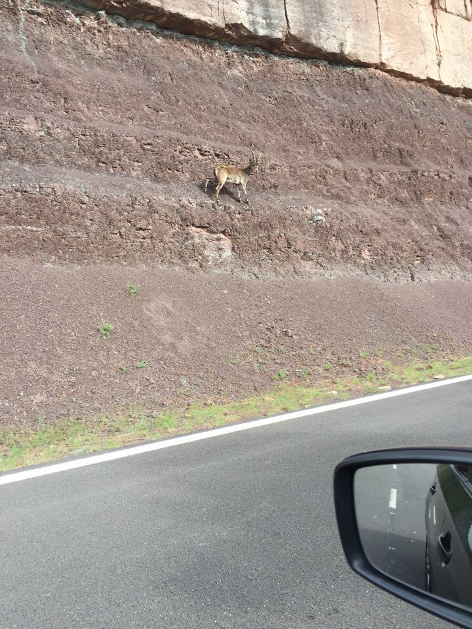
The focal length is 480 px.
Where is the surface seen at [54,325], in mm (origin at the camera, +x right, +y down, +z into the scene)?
(-3709, 221, 9906)

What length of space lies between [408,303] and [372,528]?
14685 millimetres

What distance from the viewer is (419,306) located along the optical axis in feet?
51.6

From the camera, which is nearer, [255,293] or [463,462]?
[463,462]

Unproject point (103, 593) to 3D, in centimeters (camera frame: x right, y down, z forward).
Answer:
(-83, 174, 301)

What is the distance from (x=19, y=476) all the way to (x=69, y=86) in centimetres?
1412

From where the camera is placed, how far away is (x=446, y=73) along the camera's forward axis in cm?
2544

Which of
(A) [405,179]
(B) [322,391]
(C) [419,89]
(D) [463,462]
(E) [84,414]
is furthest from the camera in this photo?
(C) [419,89]

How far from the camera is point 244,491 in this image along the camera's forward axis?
4539mm

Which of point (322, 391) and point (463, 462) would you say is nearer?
point (463, 462)

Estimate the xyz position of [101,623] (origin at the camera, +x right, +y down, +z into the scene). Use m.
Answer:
(-0.76, 1.75, 2.74)

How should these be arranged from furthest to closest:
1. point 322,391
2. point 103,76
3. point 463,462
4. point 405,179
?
1. point 405,179
2. point 103,76
3. point 322,391
4. point 463,462

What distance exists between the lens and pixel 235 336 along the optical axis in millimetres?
11516

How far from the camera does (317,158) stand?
1908 cm

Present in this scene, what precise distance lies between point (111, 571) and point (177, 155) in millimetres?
14531

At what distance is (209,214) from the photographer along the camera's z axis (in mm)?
14898

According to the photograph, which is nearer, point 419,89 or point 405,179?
point 405,179

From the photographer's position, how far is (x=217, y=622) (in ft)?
9.00

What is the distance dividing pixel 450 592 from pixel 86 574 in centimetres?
252

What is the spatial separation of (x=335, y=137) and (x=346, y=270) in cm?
685

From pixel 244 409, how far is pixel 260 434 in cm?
190

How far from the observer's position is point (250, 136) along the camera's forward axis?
1809 centimetres

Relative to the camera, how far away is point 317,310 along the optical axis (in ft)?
44.8
